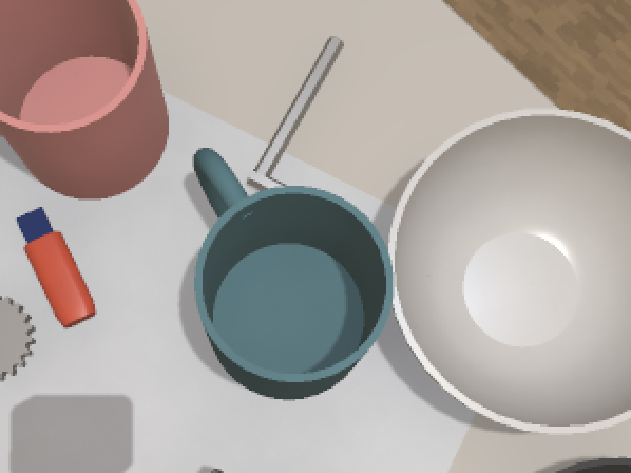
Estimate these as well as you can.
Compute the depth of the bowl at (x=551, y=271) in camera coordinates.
47.7 centimeters from the camera.
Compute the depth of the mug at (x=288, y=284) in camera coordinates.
46.9 centimeters from the camera.
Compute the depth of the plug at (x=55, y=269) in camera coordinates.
45.8 centimeters from the camera.
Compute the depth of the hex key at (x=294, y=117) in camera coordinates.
48.5 centimeters from the camera.
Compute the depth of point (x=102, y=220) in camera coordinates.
47.6 centimeters from the camera.
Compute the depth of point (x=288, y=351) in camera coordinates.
46.2 centimeters from the camera.
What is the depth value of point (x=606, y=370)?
That's 45.2 centimeters.
